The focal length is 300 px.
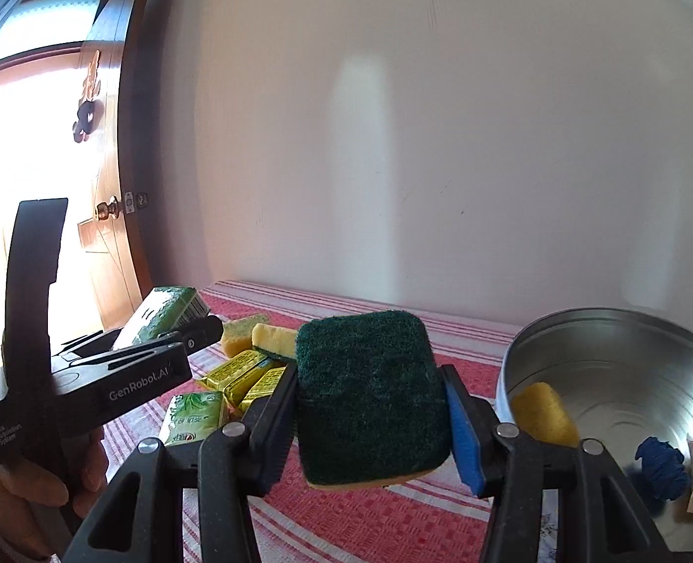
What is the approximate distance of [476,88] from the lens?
0.939 ft

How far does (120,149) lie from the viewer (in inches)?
21.72

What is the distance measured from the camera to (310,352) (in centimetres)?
11.9

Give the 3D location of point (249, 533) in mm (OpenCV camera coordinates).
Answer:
(-21, 53, 45)

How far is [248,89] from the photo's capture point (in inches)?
18.07

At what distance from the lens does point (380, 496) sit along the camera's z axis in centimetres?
16.1

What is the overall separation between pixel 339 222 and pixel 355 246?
0.143ft

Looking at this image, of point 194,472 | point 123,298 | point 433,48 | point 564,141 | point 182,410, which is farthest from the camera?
point 123,298

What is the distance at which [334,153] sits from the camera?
16.43 inches

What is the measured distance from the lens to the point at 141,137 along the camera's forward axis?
666 mm

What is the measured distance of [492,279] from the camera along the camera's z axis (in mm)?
356

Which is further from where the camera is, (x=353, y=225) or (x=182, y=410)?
(x=353, y=225)

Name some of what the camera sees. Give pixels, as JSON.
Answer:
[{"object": "yellow sponge", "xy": [546, 414]}]

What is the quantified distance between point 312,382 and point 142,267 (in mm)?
769

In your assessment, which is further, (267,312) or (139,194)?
(139,194)

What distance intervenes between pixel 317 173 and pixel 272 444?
1.390 feet

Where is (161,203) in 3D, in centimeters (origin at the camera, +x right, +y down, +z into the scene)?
(-52.1, -22.0, 72.3)

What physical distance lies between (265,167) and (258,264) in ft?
0.613
